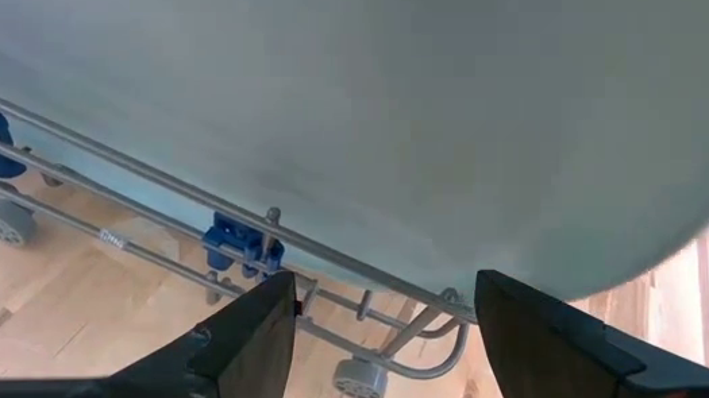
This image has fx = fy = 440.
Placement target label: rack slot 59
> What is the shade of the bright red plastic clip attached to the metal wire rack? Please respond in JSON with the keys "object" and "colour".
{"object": "plastic clip on the metal wire rack", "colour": "blue, not red"}
> If the end effector should aim straight at the spot at pixel (x=359, y=91), what in-plane move is needed? [m] Digits only. Positive means right and down.
(-0.008, -0.048)
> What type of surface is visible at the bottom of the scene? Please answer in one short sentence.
The surface is light-coloured and has a wood-grain appearance.
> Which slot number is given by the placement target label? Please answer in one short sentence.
The placement target label gives slot number 59.
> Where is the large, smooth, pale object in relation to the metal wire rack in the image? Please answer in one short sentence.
The large pale object is next to the metal wire rack, beyond it in the view.
